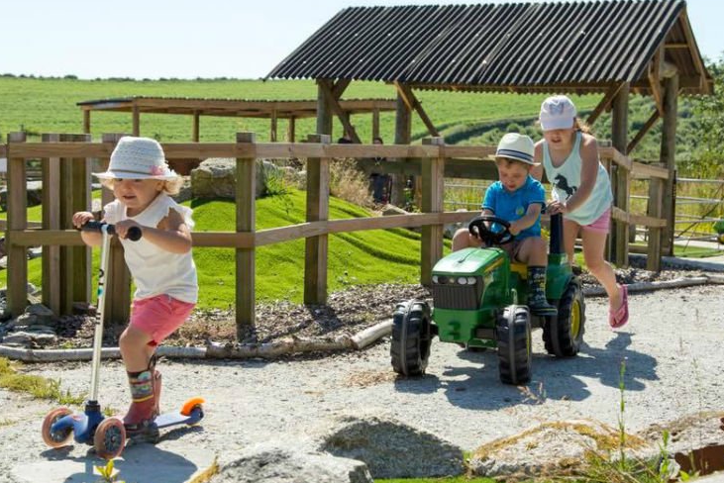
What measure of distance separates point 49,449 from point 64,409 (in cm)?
23

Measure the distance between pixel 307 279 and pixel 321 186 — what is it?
866mm

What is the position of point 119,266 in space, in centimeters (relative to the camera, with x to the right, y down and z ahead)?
(-186, 19, 905)

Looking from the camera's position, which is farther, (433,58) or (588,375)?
(433,58)

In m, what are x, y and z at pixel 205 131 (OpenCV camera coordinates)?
(-9.59, -6.77, 72.31)

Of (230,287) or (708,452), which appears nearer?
(708,452)

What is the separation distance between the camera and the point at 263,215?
528 inches

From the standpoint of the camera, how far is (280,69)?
20112 millimetres

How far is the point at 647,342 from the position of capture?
9.14 meters

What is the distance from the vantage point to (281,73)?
66.0ft

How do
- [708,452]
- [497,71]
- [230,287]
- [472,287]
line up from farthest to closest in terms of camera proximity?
[497,71] > [230,287] > [472,287] > [708,452]

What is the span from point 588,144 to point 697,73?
11.4 metres

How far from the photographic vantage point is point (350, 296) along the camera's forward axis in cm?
1108

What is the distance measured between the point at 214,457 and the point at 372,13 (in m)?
17.3

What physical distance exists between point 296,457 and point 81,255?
5464 mm

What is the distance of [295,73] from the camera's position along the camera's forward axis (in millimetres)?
20028

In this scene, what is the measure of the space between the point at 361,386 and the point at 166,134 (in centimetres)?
6195

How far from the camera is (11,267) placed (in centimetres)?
938

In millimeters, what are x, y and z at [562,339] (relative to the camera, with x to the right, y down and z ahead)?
(1406, 693, 8243)

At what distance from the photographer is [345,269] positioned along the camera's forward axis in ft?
41.0

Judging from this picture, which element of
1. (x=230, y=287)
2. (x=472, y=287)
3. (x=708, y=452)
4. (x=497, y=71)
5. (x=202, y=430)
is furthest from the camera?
(x=497, y=71)

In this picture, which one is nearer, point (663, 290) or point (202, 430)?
point (202, 430)

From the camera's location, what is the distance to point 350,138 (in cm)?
2119
